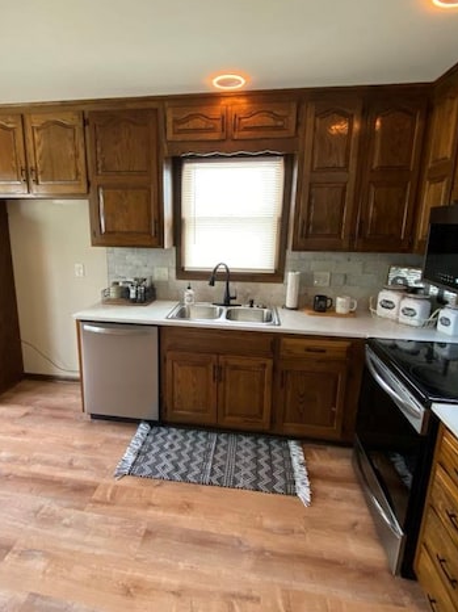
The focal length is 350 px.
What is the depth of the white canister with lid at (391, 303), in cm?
246.7
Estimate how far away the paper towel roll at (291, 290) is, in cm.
269.1
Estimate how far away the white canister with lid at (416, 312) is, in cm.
227.9
